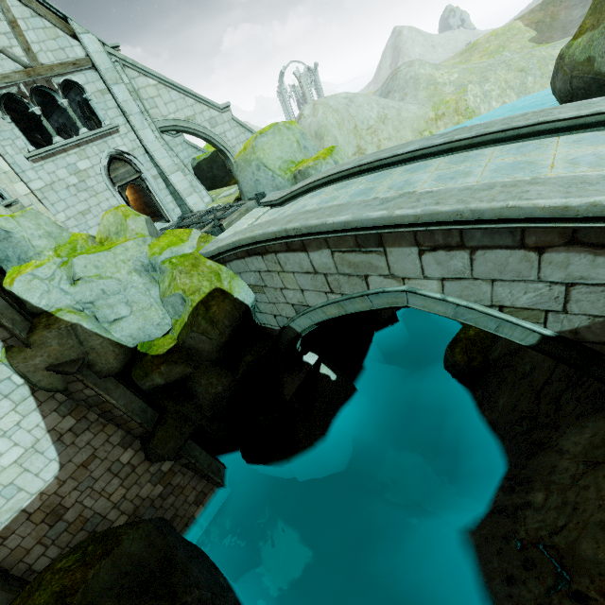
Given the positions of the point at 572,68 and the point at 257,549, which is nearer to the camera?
the point at 572,68

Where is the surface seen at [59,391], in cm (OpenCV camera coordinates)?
(-636, 233, 790)

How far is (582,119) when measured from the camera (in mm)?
4840

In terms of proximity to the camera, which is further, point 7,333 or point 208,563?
point 208,563

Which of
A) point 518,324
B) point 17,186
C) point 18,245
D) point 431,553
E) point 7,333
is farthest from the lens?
point 17,186

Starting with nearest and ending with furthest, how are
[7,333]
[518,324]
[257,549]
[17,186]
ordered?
[518,324]
[7,333]
[17,186]
[257,549]

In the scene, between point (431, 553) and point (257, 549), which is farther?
point (257, 549)

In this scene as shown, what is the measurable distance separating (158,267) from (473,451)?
11491 millimetres

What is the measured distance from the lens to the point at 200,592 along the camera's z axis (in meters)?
7.19

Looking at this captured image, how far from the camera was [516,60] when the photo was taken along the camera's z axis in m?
38.8

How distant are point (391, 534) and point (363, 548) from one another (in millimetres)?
1154

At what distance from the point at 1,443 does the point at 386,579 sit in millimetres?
11087

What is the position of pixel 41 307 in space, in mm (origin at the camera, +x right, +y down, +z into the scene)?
(-6501, 129, 7523)

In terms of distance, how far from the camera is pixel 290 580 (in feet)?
33.2

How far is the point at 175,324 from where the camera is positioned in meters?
8.07

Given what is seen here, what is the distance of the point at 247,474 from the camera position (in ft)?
40.5

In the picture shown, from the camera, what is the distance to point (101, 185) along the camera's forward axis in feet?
38.9

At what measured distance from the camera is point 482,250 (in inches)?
159

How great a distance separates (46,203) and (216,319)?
860 cm

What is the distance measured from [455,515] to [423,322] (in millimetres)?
9084

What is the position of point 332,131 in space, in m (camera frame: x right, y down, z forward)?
(3.91, -22.40, 39.72)

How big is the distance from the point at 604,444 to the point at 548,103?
154ft

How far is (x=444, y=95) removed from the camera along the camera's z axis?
40.6 m
